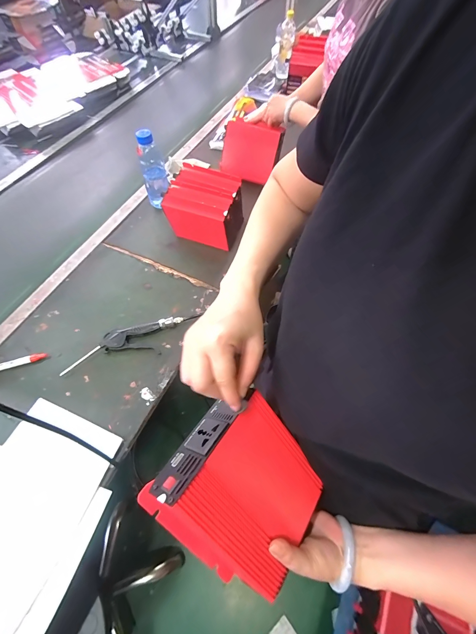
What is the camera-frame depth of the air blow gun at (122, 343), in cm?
63.7
